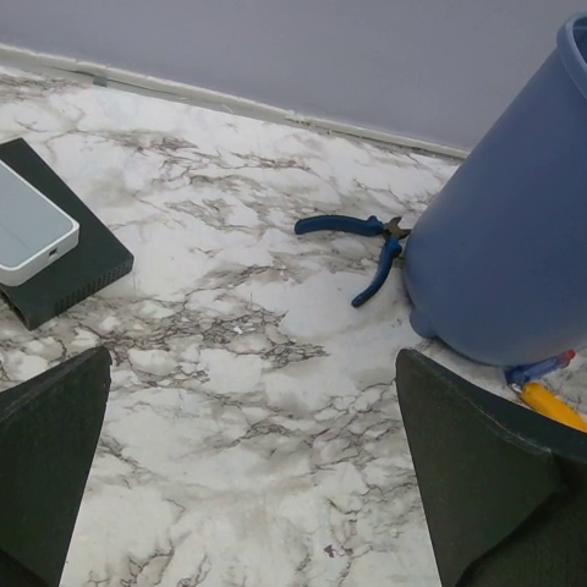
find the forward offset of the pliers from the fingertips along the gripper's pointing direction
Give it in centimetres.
33.9 cm
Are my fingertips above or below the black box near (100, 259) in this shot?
below
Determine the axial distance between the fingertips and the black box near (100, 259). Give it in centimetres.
19.9 cm
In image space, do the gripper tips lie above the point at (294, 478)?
yes
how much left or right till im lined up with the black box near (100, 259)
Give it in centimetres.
13.7 cm to the left
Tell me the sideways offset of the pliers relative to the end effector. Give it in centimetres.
12.0 cm to the right
